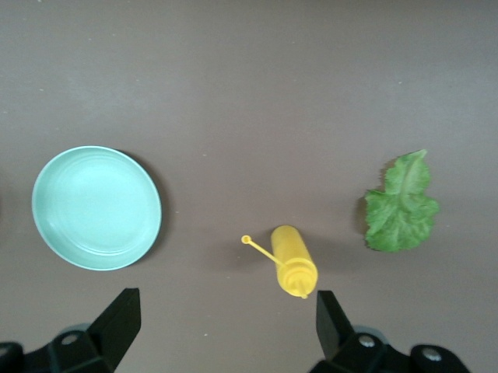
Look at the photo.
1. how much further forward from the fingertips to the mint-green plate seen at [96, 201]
Roughly 32.0 cm.
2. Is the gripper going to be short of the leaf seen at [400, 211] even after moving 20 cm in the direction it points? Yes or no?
Yes.
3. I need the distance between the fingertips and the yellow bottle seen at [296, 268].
Roughly 19.9 cm.
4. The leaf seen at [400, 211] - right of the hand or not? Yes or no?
Yes.
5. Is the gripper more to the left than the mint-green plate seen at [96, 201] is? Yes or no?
No.
